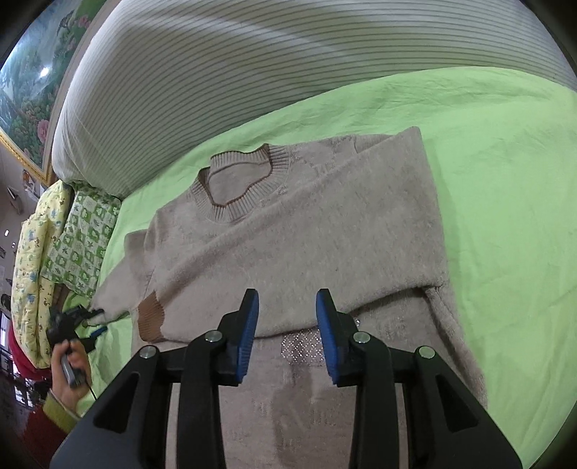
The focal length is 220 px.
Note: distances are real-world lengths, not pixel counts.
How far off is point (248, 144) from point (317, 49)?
0.18 meters

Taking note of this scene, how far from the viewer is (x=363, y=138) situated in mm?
227

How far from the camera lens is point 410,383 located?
0.06m

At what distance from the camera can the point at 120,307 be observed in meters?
0.34

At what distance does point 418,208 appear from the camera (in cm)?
16.6

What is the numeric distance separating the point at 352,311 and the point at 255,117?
306 mm

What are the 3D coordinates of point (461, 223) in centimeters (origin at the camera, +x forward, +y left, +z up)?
(15.1, -15.2, 1.4)

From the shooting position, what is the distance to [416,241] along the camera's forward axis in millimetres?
159

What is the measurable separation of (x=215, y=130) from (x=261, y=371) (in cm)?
35.6

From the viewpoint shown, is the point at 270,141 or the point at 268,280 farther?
the point at 270,141

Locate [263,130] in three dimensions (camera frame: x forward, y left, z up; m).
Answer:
(0.300, 0.035, 0.159)

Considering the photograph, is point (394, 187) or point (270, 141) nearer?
point (394, 187)

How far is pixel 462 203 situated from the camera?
15.6 cm

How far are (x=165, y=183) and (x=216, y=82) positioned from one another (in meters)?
0.23

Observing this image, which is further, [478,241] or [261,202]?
[261,202]

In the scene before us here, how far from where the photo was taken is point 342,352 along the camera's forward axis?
0.237 ft

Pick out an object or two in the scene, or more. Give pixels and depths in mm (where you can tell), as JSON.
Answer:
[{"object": "green sheet", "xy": [505, 202]}, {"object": "yellow floral quilt", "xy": [32, 253]}, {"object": "brown cuff", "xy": [150, 319], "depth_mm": 273}, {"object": "green-patterned pillow", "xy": [87, 235]}, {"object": "striped grey-white duvet", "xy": [216, 65], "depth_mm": 231}, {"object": "beige knit sweater", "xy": [307, 231], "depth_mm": 219}]

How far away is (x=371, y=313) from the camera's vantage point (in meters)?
0.16
